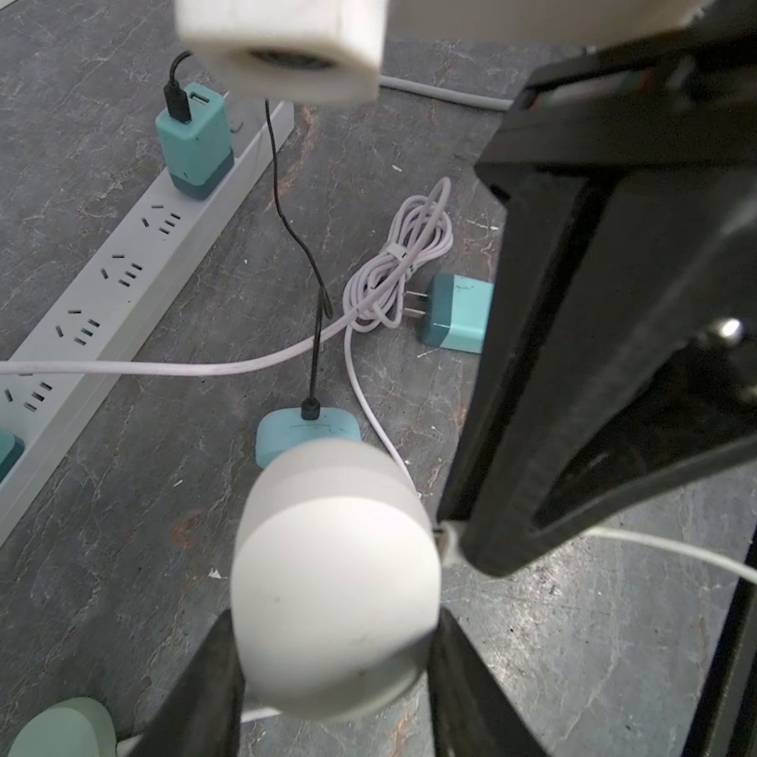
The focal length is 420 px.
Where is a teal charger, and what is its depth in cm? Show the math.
Location: (196, 143)
Edges: (161, 148), (230, 134)
Span in pixels = √((230 - 161)² + (148 - 134)²) = 70 px
Real span ≈ 4.3 cm
Depth = focal length × real span / span in pixels = 420 × 4.3 / 70 = 25.8 cm
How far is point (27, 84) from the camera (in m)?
0.35
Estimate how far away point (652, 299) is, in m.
0.07
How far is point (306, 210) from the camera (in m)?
0.32
